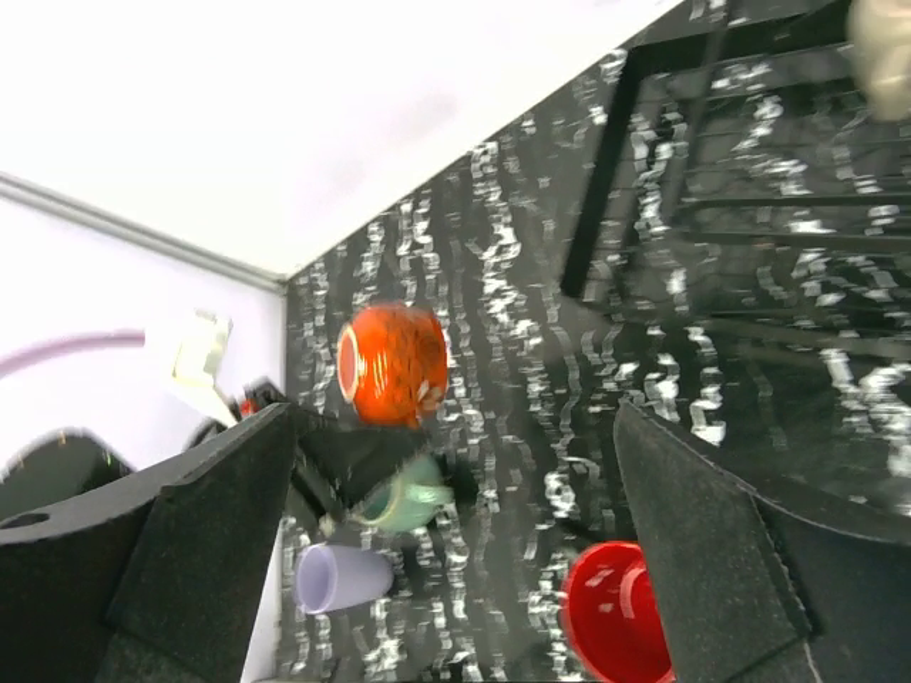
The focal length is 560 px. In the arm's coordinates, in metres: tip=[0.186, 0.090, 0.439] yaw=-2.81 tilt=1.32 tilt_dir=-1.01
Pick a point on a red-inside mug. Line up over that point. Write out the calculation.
Red-inside mug: at (619, 612)
Going straight down, the gripper lands at: (810, 507)
Offset right in the picture ≈ -0.144 m
Offset up in the picture ≈ -0.081 m
Picture right, in the arm's axes = (cos(yaw), sin(yaw)) = (cos(-2.81), sin(-2.81)) = (-0.946, -0.326)
Picture up, in the arm's axes = (-sin(yaw), cos(yaw)) = (0.326, -0.946)
Move = offset right × picture right + offset up × picture up = -0.144 × (-0.946, -0.326) + (-0.081) × (0.326, -0.946) = (0.110, 0.124) m
Target = tip + move = (0.186, 0.090) + (0.110, 0.124) = (0.296, 0.214) m
Distance to move = √(0.110² + 0.124²) = 0.166 m
Lined up before moving (within 0.02 m)? 0.166 ≥ 0.02, so no
